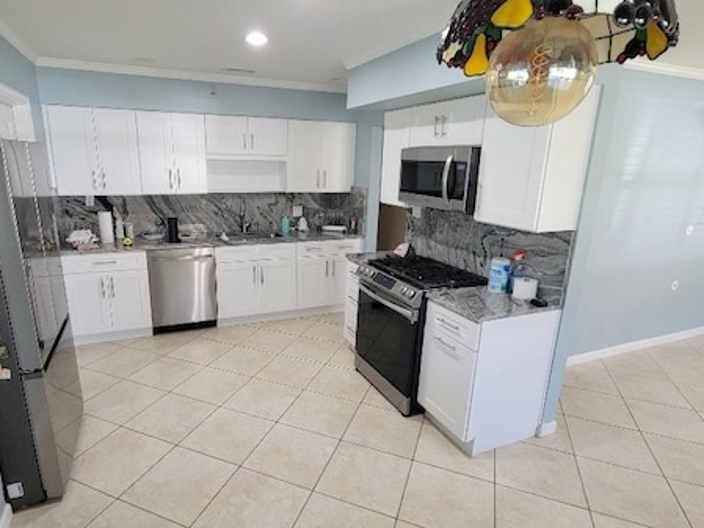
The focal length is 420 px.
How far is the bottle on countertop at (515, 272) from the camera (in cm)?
275.0
